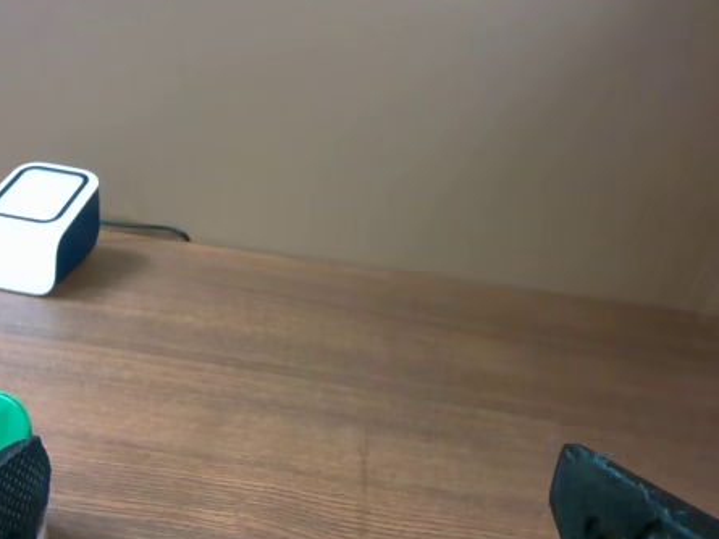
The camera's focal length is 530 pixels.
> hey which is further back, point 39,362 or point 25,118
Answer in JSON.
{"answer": "point 25,118"}
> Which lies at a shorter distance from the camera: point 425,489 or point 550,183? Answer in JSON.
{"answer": "point 425,489"}
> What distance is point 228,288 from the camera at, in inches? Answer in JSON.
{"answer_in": 20.8}
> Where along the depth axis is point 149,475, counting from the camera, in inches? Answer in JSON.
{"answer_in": 11.8}
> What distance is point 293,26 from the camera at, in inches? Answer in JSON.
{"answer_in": 20.7}
